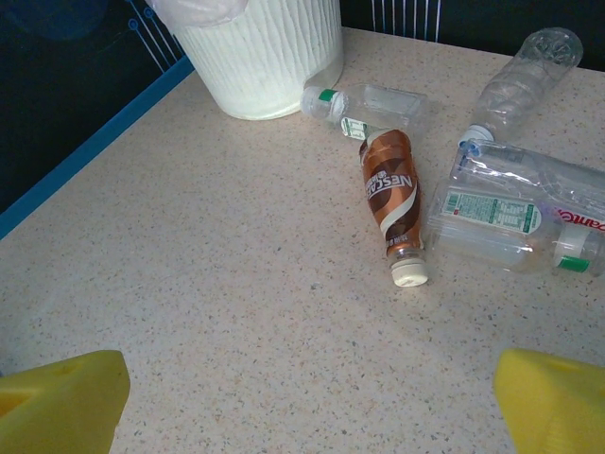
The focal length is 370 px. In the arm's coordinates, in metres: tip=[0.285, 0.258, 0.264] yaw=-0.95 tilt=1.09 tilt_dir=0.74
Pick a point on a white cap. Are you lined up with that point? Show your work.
White cap: at (409, 273)
Going straight down, the gripper lands at: (378, 451)
Offset right in the image ~ 0.045 m
Offset up in the image ~ 0.137 m
Image right, in the arm's axes = (cos(yaw), sin(yaw)) = (cos(-0.95), sin(-0.95)) = (0.582, -0.813)
Image up, in the arm's axes = (-sin(yaw), cos(yaw)) = (0.813, 0.582)
Move = offset right * image right + offset up * image up = 0.045 * (0.582, -0.813) + 0.137 * (0.813, 0.582) = (0.138, 0.043) m
New position = tip + move = (0.285, 0.258) + (0.138, 0.043) = (0.423, 0.301) m
Distance to move = sqrt(0.138**2 + 0.043**2) = 0.145 m
Lined up (within 0.02 m)? 0.145 >= 0.02, so no
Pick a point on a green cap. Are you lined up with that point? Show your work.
Green cap: at (327, 96)
Going straight down, the gripper lands at: (378, 451)
Offset right in the image ~ -0.016 m
Offset up in the image ~ 0.388 m
Image right, in the arm's axes = (cos(yaw), sin(yaw)) = (cos(-0.95), sin(-0.95)) = (0.582, -0.813)
Image up, in the arm's axes = (-sin(yaw), cos(yaw)) = (0.813, 0.582)
Move = offset right * image right + offset up * image up = -0.016 * (0.582, -0.813) + 0.388 * (0.813, 0.582) = (0.306, 0.239) m
New position = tip + move = (0.285, 0.258) + (0.306, 0.239) = (0.591, 0.497) m
Distance to move = sqrt(0.306**2 + 0.239**2) = 0.388 m
Lined up (within 0.02 m)? 0.388 >= 0.02, so no
